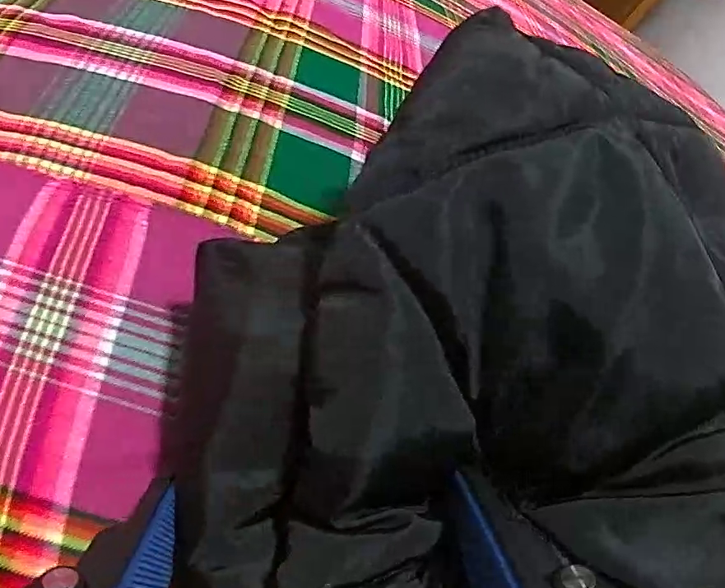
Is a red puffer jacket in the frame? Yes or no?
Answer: no
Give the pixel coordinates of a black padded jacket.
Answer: (566, 307)
